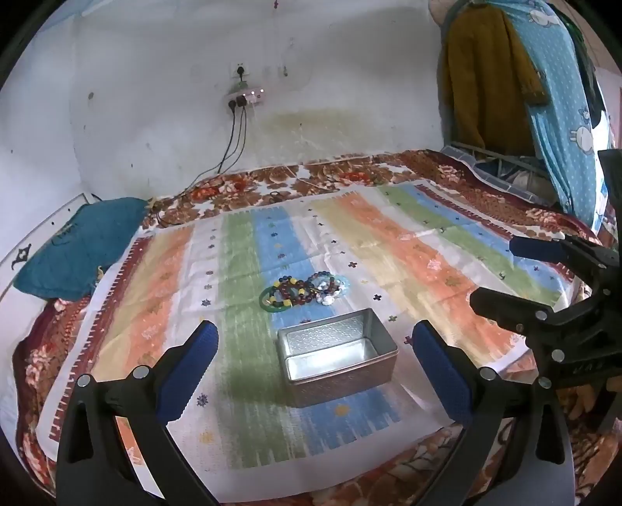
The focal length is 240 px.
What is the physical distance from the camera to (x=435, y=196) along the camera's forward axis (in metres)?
0.888

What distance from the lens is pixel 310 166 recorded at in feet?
3.481

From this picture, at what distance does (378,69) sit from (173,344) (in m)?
1.397

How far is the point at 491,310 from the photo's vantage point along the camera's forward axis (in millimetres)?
100

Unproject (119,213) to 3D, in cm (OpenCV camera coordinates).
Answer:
(-79.4, -17.7, 71.5)

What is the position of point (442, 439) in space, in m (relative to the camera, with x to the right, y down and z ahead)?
(0.142, 0.202, 0.179)

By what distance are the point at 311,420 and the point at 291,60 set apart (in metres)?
1.247

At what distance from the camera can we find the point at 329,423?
0.242m

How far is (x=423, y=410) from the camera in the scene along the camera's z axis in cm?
22.9

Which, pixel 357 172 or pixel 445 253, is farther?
pixel 357 172

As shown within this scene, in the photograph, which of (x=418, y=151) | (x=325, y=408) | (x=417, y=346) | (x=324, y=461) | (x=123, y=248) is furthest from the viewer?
(x=418, y=151)

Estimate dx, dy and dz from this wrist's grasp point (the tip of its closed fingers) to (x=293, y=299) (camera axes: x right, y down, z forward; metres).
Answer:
(-0.041, 0.046, 0.319)

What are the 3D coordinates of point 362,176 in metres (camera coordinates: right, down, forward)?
(0.211, -0.362, 1.018)

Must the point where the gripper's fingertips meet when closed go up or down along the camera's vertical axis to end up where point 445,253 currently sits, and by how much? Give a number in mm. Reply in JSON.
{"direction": "up", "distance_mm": 45}

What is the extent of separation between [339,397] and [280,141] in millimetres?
1062

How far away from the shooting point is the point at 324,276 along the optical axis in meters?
0.502

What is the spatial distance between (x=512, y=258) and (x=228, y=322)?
707 millimetres

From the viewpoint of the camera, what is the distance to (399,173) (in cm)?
103.7

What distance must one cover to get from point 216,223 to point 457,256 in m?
0.753

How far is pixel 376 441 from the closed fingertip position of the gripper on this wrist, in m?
0.203

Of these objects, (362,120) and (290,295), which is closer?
(290,295)

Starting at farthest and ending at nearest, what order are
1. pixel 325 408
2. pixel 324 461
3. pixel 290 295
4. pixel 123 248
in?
pixel 123 248, pixel 290 295, pixel 325 408, pixel 324 461

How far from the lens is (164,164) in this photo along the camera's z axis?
35.71 inches

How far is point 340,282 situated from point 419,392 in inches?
10.70

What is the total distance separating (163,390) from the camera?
5.8cm

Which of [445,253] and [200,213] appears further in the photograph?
[200,213]

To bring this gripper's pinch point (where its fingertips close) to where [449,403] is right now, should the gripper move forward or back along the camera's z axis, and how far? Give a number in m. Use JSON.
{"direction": "back", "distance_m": 0.066}
